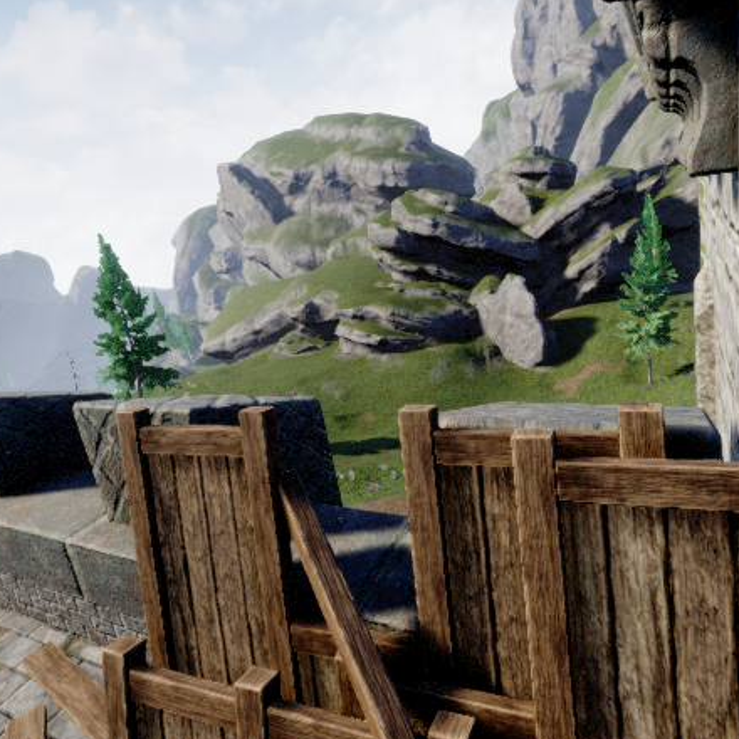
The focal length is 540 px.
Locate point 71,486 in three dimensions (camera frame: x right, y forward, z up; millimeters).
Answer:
(-2931, 5436, -1128)

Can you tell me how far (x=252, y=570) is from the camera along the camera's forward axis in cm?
318

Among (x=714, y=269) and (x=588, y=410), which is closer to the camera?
(x=588, y=410)

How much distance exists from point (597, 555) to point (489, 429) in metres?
0.66

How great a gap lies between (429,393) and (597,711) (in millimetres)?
45646

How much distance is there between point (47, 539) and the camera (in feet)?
14.9

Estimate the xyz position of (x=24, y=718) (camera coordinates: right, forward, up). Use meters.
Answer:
(-2.52, 4.16, -2.53)

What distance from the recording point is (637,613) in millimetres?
2144

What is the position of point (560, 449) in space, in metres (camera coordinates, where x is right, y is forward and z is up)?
(0.81, 2.30, -0.33)

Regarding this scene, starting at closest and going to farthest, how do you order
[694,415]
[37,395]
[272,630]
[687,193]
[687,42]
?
[687,42]
[694,415]
[272,630]
[37,395]
[687,193]

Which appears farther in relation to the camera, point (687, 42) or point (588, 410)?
point (588, 410)

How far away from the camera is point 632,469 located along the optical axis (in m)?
2.02

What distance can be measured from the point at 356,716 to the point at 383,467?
2954 centimetres

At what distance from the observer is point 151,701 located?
10.1ft

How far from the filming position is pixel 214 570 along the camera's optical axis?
331 centimetres

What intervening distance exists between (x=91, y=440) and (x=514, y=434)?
11.6 feet

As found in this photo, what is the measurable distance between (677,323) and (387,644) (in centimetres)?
5158

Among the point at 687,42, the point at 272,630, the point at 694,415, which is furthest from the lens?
the point at 272,630

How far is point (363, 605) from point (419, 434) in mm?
1221

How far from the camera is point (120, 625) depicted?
4.47 metres

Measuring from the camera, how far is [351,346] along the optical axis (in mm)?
57312

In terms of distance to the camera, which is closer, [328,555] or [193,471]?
[328,555]

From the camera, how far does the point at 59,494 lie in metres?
5.30
